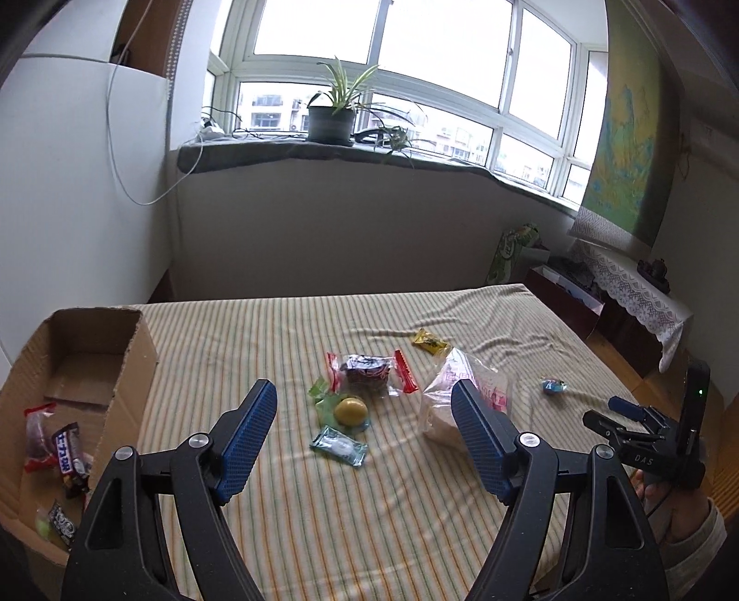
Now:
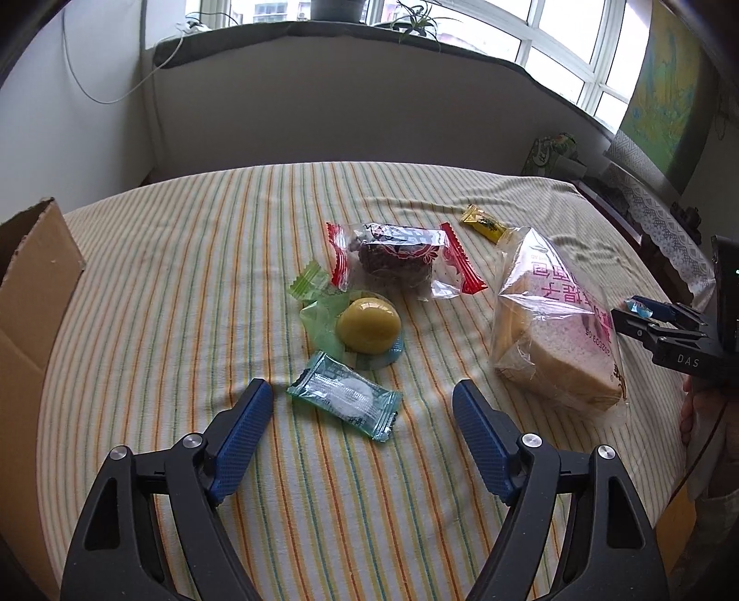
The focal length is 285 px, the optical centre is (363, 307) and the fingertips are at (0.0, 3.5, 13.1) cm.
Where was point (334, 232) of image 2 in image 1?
[331, 359]
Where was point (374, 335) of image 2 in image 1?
[354, 415]
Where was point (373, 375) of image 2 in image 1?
[353, 437]
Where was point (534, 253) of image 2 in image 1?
[450, 365]
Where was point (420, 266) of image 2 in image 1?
[379, 380]
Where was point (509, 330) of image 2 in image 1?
[427, 413]
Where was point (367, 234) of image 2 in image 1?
[350, 362]
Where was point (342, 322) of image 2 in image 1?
[337, 410]
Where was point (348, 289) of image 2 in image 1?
[340, 393]
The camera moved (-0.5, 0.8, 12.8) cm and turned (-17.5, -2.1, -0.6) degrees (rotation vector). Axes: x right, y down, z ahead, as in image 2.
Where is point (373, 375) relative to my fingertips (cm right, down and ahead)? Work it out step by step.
Match in image 1: (353, 437)
Lens distortion: too large to triangulate
Depth ≈ 12.6 cm
Right of the camera = (x - centre x) · depth / focal length = (373 - 363) · 12.6 / 285 = 0.4 cm
Down from the camera = (y - centre y) · depth / focal length = (375 - 307) · 12.6 / 285 = 3.0 cm
From the fingertips = (right, down, depth) - fingertips = (0.4, 3.0, 12.6) - (0.0, 3.5, 13.1) = (0.4, -0.5, -0.5) cm
Between the fingers? yes
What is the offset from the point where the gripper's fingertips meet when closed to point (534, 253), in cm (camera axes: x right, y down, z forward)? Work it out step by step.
Match in image 1: (450, 365)
Lens distortion: too large to triangulate
Depth ≈ 14.9 cm
Right of the camera ≈ 10.4 cm
Down from the camera ≈ -3.3 cm
From the fingertips = (right, down, depth) - fingertips = (10.4, -3.3, 14.9) - (0.0, 3.5, 13.1) = (10.4, -6.8, 1.8) cm
Between the fingers? no
